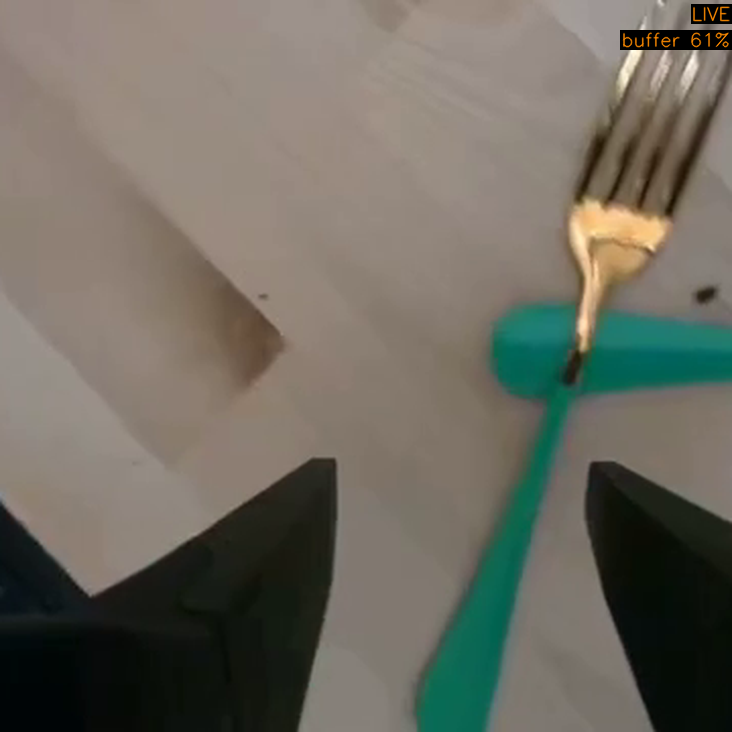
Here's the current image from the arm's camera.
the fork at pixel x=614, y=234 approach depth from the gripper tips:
5.1 cm
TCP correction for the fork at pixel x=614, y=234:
right: 3.6 cm / up: 3.2 cm
